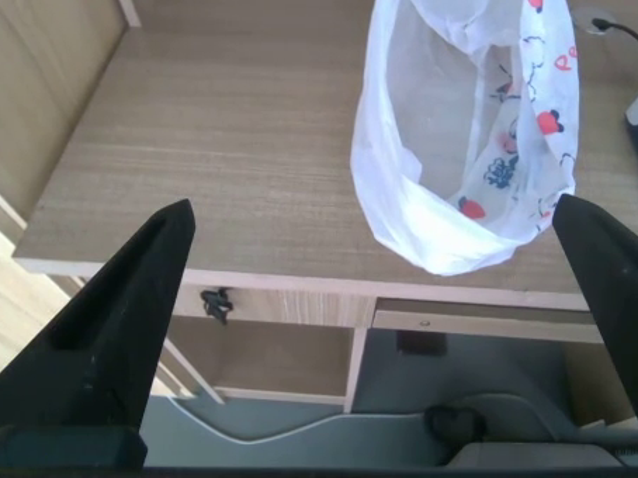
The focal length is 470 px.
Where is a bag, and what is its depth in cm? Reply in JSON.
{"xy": [470, 114], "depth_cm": 49.8}
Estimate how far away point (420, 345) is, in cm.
110.3
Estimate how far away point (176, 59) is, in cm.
54.3
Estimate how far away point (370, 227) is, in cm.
42.1
